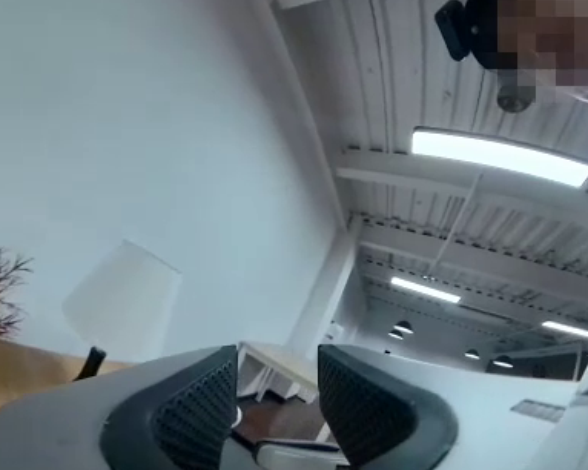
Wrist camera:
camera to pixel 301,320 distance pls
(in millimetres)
2745 millimetres
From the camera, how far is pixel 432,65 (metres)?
1.290 metres
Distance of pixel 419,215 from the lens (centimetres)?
274.3 centimetres
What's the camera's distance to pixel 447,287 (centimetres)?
352.6 centimetres
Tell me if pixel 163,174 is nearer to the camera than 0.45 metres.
no
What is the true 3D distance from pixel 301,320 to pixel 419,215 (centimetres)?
194.3 centimetres
